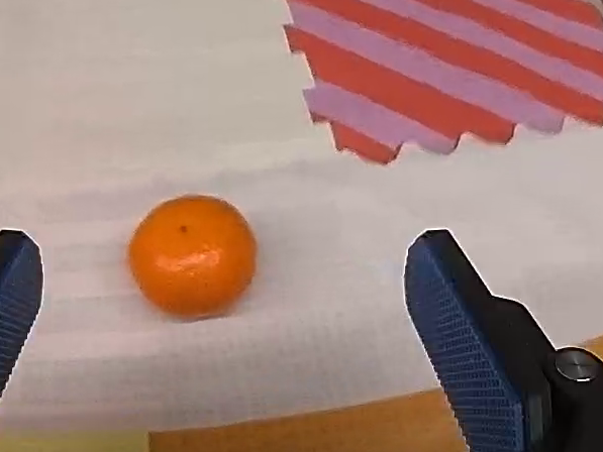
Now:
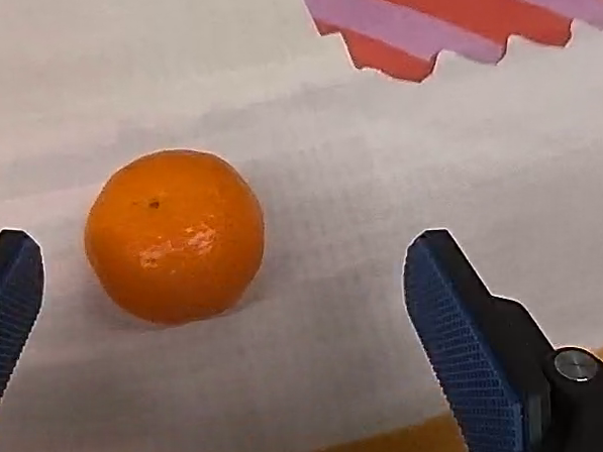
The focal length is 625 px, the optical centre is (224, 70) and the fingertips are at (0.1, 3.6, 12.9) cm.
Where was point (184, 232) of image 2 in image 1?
[201, 249]
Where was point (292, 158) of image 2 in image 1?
[280, 212]
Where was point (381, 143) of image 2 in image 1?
[349, 208]
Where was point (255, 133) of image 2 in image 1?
[254, 191]
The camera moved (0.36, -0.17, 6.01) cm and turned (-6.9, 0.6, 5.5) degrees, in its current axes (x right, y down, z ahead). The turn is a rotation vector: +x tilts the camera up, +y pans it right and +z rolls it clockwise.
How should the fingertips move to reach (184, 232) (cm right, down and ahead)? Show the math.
In image 1: (201, 249)
Lens distortion: small
Corrected for the turn = (201, 249) rotated by (6.9, -0.6, -5.5) degrees = (208, 172)
Shift in y = 172 - 232 = -60 px
Pixels from centre = 172 - 70 = 102 px
Depth = (focal length * move down - pixels from centre * move ahead) / shift = (625 * (-0.17) - 102 * 6.01) / (-60) = (-106.25 - 613.02) / (-60) = -719.27 / (-60) = 12.0 cm
Right of the camera = (x - centre x) * depth / focal length = (184 - 224) * 12.0 / 625 = -0.8 cm
Down from the camera = (y - centre y) * depth / focal length = (232 - 70) * 12.0 / 625 = 3.1 cm
Offset = (right, down, depth) - fingertips = (-0.8, 3.1, 12.0) - (0.1, 3.6, 12.9) = (-0.9, -0.5, -0.9) cm
Is that point where the fingertips would close? yes
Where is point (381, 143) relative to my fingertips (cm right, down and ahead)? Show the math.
In image 1: (349, 208)
Lens distortion: small
Corrected for the turn = (349, 208) rotated by (6.9, -0.6, -5.5) degrees = (349, 119)
Shift in x = 349 - 381 = -32 px
Pixels from centre = 349 - 224 = 125 px
Depth = (focal length * move right - pixels from centre * move ahead) / shift = (625 * 0.36 - 125 * 6.01) / (-32) = (225 - 751.25) / (-32) = -526.25 / (-32) = 16.4 cm
Right of the camera = (x - centre x) * depth / focal length = (381 - 224) * 16.4 / 625 = 4.1 cm
Down from the camera = (y - centre y) * depth / focal length = (143 - 70) * 16.4 / 625 = 1.9 cm
Offset = (right, down, depth) - fingertips = (4.1, 1.9, 16.4) - (0.1, 3.6, 12.9) = (4.0, -1.7, 3.5) cm
Is that point where the fingertips would close? no
